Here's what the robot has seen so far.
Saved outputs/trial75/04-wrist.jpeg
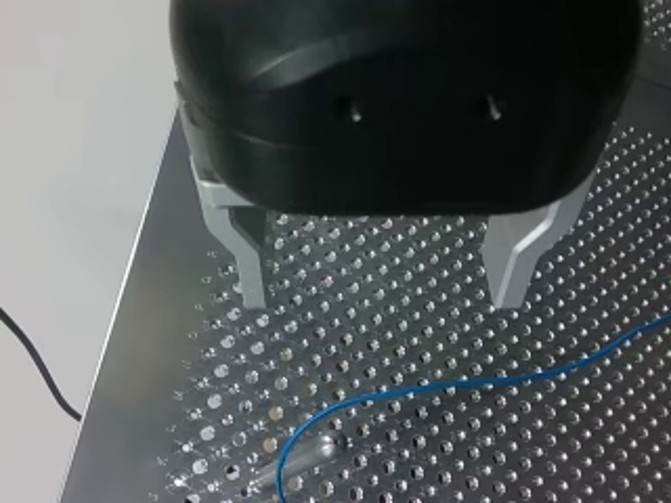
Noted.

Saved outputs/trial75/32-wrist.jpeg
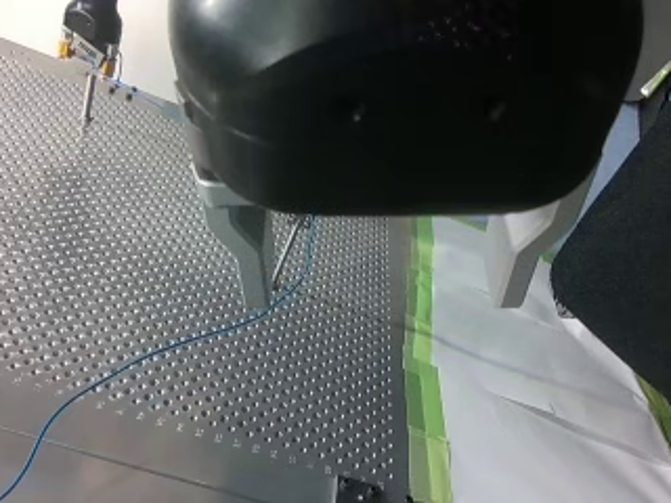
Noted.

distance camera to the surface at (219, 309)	0.787 m
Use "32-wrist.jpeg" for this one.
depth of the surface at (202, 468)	0.610 m
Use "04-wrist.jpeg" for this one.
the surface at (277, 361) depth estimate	0.423 m
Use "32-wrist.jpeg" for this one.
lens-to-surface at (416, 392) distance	0.806 m
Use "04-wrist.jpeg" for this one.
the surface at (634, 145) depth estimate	0.610 m
